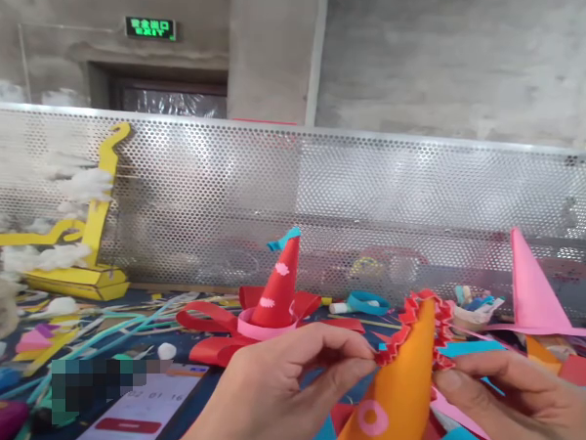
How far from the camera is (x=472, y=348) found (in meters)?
0.477

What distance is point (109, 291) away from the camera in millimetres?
665

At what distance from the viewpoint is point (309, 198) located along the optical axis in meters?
0.701

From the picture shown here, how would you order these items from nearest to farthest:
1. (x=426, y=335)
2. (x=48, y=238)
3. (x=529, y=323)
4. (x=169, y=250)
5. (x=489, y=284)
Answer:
(x=426, y=335)
(x=529, y=323)
(x=489, y=284)
(x=48, y=238)
(x=169, y=250)

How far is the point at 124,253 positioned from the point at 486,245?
93.4cm

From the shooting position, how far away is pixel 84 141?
720mm

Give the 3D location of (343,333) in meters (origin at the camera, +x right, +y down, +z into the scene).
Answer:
(0.029, 0.087, 0.165)

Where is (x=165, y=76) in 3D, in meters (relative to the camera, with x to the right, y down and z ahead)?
(-0.754, -1.132, 2.181)

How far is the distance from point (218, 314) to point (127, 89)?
2517 mm

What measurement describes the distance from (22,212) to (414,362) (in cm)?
91.0

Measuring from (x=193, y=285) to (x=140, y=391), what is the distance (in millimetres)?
393

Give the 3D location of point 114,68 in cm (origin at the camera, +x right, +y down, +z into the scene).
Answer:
(-104.0, -116.2, 217.5)

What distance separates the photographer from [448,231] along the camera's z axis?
0.647 meters

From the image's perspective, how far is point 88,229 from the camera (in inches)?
27.58

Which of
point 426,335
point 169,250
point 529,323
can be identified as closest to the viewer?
point 426,335

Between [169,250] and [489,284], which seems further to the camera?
[169,250]

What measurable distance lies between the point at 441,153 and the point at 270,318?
0.538m

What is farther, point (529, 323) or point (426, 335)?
point (529, 323)

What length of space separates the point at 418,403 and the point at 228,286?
0.627 meters

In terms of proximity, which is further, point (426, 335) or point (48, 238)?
point (48, 238)

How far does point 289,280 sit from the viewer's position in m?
0.487

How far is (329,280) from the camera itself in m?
0.772

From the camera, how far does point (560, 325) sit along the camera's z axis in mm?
487
